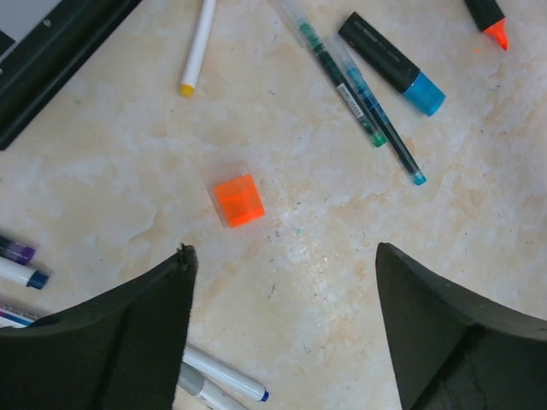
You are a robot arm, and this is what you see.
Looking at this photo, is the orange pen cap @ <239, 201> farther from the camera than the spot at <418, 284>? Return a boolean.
True
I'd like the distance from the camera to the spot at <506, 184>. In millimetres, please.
342 millimetres.
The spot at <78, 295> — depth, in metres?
0.228 metres.
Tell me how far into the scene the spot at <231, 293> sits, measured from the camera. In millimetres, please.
256 millimetres.
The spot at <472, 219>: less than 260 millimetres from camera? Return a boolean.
False
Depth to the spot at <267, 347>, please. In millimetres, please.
261 millimetres.
